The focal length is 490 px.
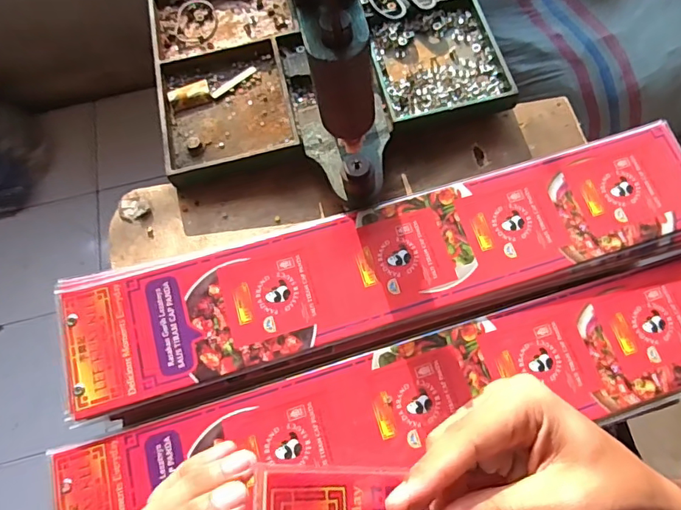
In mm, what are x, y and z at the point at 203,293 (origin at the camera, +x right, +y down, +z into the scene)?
(-116, 34, 436)

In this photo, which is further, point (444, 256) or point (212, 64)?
point (212, 64)

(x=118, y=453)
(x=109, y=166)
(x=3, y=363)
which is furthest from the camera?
(x=109, y=166)

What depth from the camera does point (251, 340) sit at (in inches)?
16.53

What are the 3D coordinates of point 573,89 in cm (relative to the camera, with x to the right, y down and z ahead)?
(53.7, -38.0, 108.4)

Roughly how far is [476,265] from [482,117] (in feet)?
0.546

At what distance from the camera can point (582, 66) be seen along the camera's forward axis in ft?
3.503

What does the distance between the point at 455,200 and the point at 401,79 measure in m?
0.152

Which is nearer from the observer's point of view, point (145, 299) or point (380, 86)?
point (145, 299)

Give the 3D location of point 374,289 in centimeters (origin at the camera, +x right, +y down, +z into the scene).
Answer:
(3.2, 3.0, 42.9)

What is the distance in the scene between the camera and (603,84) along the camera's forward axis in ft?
3.488

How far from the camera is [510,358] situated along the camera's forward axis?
411 millimetres

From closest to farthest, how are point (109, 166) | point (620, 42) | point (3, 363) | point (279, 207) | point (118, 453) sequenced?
point (118, 453)
point (279, 207)
point (620, 42)
point (3, 363)
point (109, 166)

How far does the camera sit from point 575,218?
43.7 cm

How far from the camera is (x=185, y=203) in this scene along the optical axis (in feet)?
1.649

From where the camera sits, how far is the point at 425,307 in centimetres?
42.2

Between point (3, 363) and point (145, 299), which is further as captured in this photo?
point (3, 363)

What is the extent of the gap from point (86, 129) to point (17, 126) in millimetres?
176

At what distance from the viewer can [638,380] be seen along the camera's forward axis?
0.399m

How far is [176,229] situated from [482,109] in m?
0.329

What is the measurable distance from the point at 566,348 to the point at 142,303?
36.6 centimetres

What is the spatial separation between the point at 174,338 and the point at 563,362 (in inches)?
12.97

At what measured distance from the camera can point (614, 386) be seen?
0.398 m
